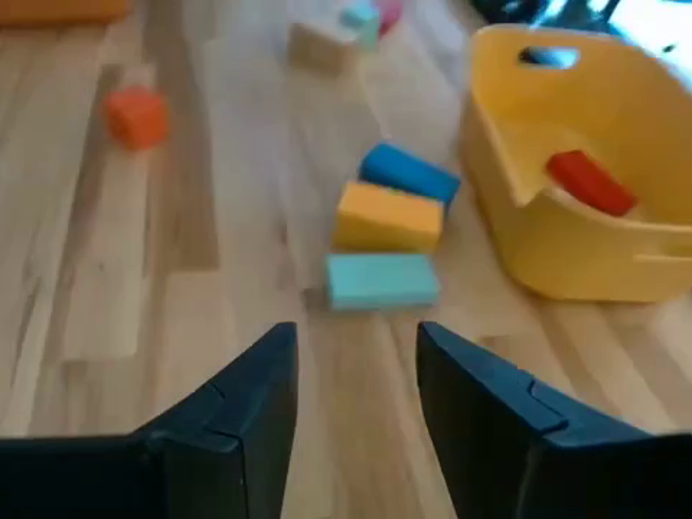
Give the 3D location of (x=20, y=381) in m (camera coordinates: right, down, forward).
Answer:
(-0.152, 0.057, 0.208)

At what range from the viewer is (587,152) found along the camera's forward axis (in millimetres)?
396

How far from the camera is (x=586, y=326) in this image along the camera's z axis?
28.6 centimetres

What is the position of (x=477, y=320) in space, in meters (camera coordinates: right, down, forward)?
(0.076, 0.035, 0.275)

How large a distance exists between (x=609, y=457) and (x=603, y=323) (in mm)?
275

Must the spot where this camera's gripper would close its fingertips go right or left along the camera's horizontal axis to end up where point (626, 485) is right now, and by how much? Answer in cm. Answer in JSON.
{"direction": "right", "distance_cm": 2.2}

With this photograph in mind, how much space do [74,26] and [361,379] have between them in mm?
417

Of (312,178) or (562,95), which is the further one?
(562,95)

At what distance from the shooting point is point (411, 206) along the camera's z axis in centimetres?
28.4

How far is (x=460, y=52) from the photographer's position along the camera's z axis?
49.7 centimetres

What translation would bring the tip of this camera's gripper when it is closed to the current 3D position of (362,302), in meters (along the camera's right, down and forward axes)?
(0.005, 0.004, 0.148)

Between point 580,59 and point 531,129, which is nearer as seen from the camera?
point 580,59

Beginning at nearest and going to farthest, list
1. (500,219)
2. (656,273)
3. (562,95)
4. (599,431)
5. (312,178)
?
(599,431)
(656,273)
(500,219)
(312,178)
(562,95)

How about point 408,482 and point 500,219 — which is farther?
point 500,219

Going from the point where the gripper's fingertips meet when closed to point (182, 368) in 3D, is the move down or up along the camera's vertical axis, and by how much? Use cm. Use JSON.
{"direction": "down", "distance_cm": 3.5}

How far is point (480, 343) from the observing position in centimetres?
26.6

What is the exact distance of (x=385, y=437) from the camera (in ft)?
0.729

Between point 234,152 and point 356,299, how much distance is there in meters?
0.155

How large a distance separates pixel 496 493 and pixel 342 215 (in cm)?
21.5

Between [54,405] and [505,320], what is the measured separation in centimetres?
23.9

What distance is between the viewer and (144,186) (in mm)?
300

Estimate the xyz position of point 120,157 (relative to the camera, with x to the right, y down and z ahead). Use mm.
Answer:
(-155, -70, 314)

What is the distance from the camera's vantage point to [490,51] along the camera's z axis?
1.140 feet

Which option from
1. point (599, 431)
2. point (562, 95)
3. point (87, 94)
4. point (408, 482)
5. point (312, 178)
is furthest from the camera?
point (562, 95)

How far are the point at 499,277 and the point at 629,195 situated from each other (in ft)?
0.420

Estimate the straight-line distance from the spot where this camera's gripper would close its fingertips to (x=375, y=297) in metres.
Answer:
0.148

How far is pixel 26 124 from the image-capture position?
0.321 m
